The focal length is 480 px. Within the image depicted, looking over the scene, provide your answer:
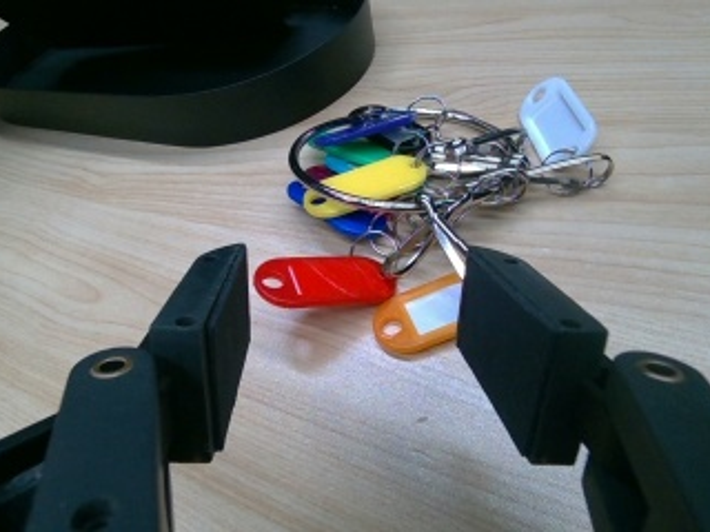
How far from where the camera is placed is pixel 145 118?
239 millimetres

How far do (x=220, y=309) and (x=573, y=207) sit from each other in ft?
0.46

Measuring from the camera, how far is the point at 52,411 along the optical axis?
0.15 m

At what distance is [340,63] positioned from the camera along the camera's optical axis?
23.9 centimetres

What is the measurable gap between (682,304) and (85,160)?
0.28 m

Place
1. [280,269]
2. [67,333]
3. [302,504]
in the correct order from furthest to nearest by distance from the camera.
[67,333] > [280,269] > [302,504]

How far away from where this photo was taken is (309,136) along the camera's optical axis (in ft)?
0.66

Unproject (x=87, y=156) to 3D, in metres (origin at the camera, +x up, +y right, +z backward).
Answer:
(0.062, -0.151, -0.260)

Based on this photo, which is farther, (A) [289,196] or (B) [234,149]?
(B) [234,149]

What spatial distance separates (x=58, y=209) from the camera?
23.1 centimetres

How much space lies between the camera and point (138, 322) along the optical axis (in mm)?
174

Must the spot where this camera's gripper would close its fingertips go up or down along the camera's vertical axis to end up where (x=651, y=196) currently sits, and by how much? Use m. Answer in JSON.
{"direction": "up", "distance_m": 0.031}

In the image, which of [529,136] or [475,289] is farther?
[529,136]

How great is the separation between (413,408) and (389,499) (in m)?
0.03

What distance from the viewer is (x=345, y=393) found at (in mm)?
144

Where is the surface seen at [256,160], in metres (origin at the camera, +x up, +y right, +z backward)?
(0.050, -0.047, -0.227)

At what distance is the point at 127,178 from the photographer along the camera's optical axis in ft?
0.78

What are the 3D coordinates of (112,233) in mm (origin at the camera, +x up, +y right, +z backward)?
(15, -110, -211)

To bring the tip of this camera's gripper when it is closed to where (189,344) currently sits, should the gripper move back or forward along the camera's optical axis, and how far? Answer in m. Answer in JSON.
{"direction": "back", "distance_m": 0.042}

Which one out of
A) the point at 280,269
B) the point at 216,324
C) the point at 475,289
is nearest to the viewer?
the point at 216,324

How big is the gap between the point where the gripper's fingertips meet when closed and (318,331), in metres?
0.05

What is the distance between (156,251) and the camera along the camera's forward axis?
19.8cm

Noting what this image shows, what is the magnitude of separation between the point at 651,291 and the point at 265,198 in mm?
144

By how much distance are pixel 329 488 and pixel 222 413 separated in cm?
6.1

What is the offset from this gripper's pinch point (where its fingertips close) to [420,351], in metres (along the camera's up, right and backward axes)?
(-0.019, 0.020, -0.034)

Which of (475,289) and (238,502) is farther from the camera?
(238,502)
